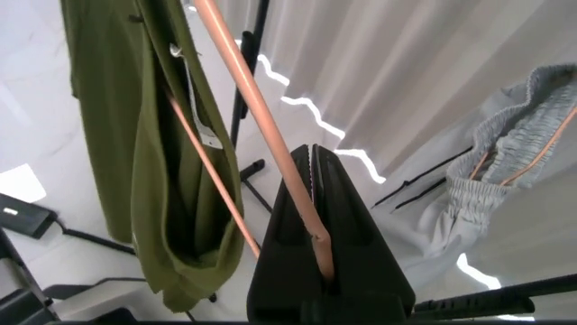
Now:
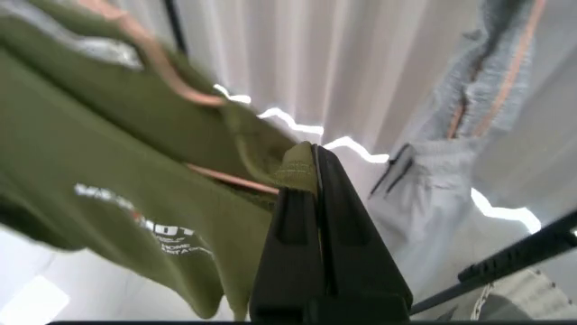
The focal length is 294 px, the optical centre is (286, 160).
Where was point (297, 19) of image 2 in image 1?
[364, 25]
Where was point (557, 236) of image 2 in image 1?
[518, 297]
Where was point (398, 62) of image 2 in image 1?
[438, 101]
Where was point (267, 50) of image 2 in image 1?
[324, 42]
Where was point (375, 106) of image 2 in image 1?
[401, 132]
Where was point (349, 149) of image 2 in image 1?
[360, 162]
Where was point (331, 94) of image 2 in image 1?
[365, 106]
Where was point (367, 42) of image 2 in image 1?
[418, 72]
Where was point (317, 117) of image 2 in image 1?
[344, 122]
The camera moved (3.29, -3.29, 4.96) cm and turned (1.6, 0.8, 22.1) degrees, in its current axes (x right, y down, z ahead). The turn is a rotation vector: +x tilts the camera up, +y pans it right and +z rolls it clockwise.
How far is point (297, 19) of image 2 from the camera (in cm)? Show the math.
Match in image 1: (364, 25)
Lens distortion: small
With the camera's turn undone = (364, 25) rotated by (-1.6, -0.8, -22.1) degrees = (305, 17)
Parallax in x = 305 − 297 = 8 px, too small to triangulate
Depth ≈ 109.1 cm
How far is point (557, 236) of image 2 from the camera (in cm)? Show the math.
Match in image 1: (518, 297)
Lens distortion: too large to triangulate
Depth ≈ 43.7 cm
